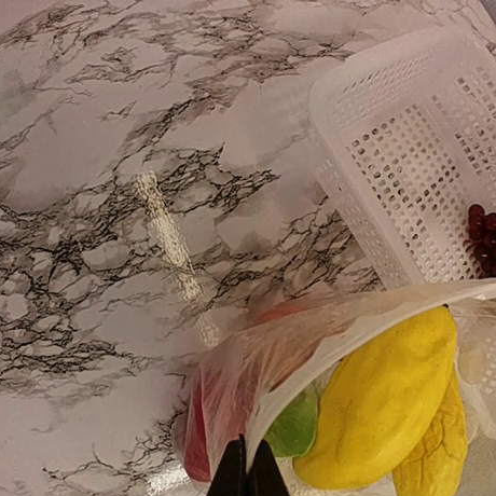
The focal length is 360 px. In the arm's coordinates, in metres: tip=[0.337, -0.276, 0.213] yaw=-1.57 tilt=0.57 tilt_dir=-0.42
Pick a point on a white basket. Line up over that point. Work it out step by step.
White basket: at (424, 128)
Where the gripper would land: (186, 352)
Offset right in the picture: about 0.265 m
Offset up in the picture: about 0.232 m
Picture right, in the arm's axes = (cos(yaw), sin(yaw)) = (cos(-1.57), sin(-1.57)) = (0.001, -1.000)
Picture up, in the arm's axes = (-sin(yaw), cos(yaw)) = (1.000, 0.001)
Move = offset right * picture right + offset up * picture up = 0.265 * (0.001, -1.000) + 0.232 * (1.000, 0.001) = (0.232, -0.265) m
Goal = tip + move = (0.337, -0.276) + (0.232, -0.265) = (0.569, -0.541) m
Length of the move = sqrt(0.232^2 + (-0.265)^2) = 0.352 m
Already lined up (within 0.02 m)? 0.352 >= 0.02, so no
